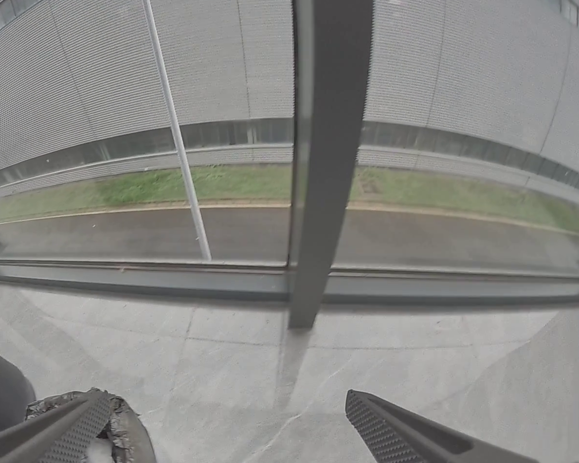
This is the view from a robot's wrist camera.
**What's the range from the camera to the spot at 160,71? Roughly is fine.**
36 cm

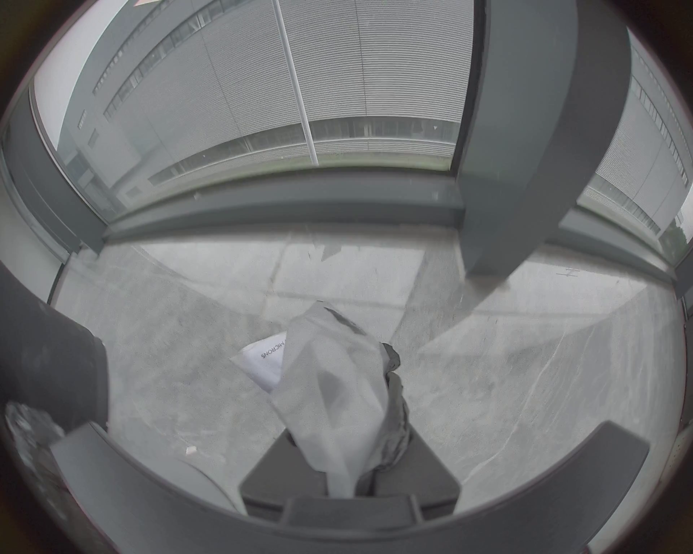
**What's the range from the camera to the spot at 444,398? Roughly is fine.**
15 cm

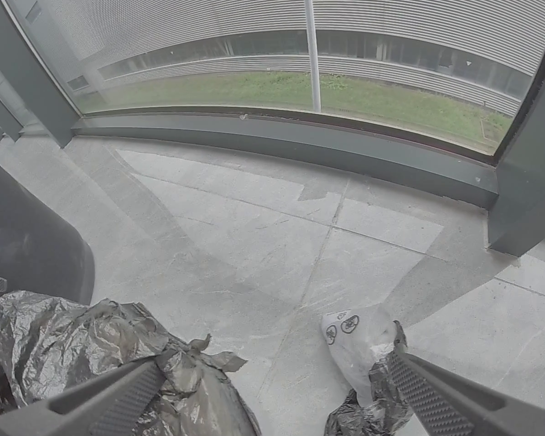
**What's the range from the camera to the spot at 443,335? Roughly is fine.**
25 cm

